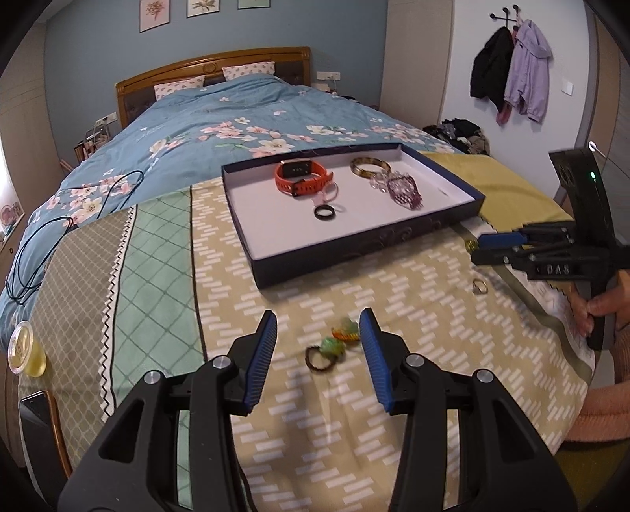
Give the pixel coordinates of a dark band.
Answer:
(330, 346)

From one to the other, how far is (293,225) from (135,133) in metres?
1.28

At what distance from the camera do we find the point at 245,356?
8.2cm

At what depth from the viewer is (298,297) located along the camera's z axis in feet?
0.59

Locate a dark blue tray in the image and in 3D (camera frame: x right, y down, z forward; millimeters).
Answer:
(350, 247), at (27, -5, 197)

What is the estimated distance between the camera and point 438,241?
0.769 ft

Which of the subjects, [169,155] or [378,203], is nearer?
[378,203]

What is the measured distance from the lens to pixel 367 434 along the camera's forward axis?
10.9 centimetres

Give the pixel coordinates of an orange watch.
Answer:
(301,177)

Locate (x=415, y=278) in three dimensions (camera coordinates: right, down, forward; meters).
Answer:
(0.084, 0.021, 0.198)

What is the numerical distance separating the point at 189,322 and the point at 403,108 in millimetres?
2565

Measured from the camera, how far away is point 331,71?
191.2 centimetres

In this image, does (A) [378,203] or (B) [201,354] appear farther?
(A) [378,203]

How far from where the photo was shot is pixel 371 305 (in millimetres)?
178

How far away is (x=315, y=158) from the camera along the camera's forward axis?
0.33 metres

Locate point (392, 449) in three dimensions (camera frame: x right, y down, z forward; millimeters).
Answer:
(43, 113, 101)

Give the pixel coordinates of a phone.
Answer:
[35, 406]

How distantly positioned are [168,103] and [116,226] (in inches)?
66.99

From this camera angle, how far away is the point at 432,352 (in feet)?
0.48

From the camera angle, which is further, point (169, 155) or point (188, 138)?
point (188, 138)

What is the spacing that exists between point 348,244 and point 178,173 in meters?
0.44
